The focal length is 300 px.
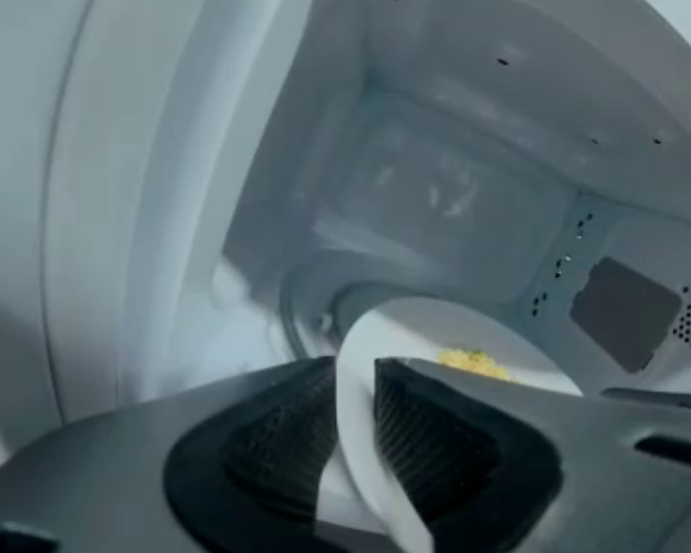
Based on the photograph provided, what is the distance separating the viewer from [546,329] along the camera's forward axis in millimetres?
287

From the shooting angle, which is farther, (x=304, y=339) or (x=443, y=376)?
(x=304, y=339)

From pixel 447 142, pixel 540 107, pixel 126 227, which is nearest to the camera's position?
pixel 126 227

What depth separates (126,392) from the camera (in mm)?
81

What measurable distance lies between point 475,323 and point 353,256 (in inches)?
6.80

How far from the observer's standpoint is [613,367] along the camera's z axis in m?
0.194

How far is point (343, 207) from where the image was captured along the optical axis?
32.5cm

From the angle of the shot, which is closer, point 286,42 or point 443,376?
point 286,42

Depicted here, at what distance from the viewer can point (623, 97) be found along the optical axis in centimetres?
10.7

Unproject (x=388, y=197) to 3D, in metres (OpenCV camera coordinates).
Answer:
(0.048, -0.086, 0.317)

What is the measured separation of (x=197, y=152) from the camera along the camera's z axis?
58 mm

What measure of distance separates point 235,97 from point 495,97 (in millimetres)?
223

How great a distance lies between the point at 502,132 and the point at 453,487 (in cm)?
29.0

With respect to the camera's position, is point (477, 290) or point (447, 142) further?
point (477, 290)

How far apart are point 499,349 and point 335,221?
224mm

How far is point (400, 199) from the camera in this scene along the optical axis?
31.7cm

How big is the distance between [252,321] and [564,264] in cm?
32.2

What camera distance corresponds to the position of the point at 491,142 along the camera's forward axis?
10.76 inches

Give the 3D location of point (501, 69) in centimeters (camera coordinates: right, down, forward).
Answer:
(10.3, -13.1, 14.9)

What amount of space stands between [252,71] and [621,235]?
329mm

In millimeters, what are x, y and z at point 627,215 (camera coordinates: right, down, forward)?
(272, -46, 216)

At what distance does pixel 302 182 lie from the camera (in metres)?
0.268

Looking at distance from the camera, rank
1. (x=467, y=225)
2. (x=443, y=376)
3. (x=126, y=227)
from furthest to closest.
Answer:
(x=467, y=225)
(x=443, y=376)
(x=126, y=227)
